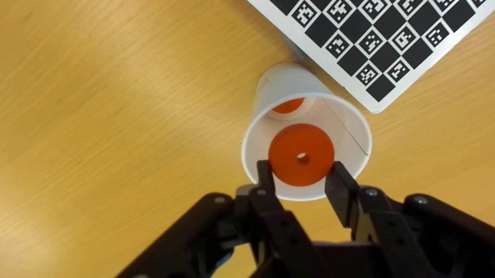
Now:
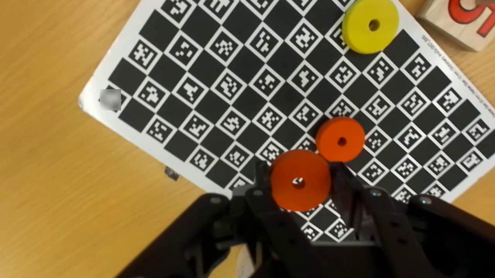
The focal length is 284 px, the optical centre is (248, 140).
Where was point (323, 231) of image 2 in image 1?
[353, 43]
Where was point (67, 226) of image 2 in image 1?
[80, 46]
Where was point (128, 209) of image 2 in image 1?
[142, 23]
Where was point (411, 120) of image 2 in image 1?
out of view
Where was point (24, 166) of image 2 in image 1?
out of view
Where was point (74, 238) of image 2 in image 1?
[88, 63]
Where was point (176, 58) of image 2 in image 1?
out of view
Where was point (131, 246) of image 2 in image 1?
[148, 74]
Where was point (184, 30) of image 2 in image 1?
out of view
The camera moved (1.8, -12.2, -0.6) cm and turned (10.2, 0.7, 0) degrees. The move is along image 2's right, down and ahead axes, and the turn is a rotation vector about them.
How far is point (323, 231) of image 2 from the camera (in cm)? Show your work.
Match in image 1: (353, 43)
Lens distortion: small
With the camera's turn undone = (353, 43) rotated by (-10.2, -0.7, 0) degrees = (345, 97)
Disparity in y = 97 - 231 = -134 px
Pixels from centre = 97 - 140 = -43 px
Depth = (focal length · move down - pixels from centre · move ahead) / disparity = (284 · (-12.2) - (-43) · (-0.6)) / (-134) = (-3464.8 - 25.8) / (-134) = -3490.6 / (-134) = 26.0 cm
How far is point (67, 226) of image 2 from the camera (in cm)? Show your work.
Match in image 1: (80, 46)
Lens distortion: small
With the camera's turn undone = (80, 46) rotated by (-10.2, -0.7, 0) degrees = (82, 99)
Disparity in y = 99 - 226 = -127 px
Pixels from centre = 99 - 140 = -41 px
Depth = (focal length · move down - pixels from centre · move ahead) / disparity = (284 · (-12.2) - (-41) · (-0.6)) / (-127) = (-3464.8 - 24.6) / (-127) = -3489.4 / (-127) = 27.5 cm
